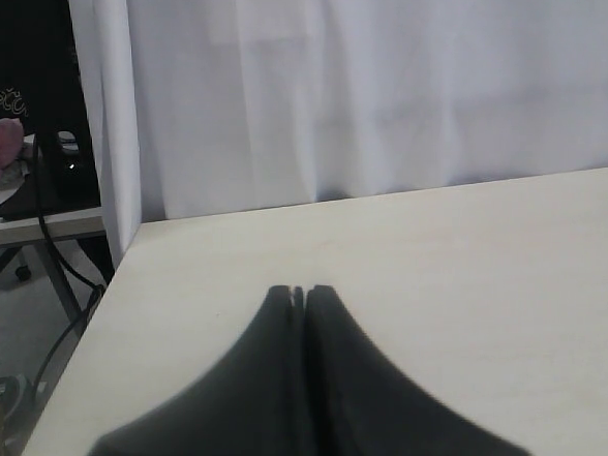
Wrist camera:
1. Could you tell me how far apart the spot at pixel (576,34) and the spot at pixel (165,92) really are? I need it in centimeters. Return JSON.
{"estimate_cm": 52.3}
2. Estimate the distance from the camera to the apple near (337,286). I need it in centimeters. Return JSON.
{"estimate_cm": null}
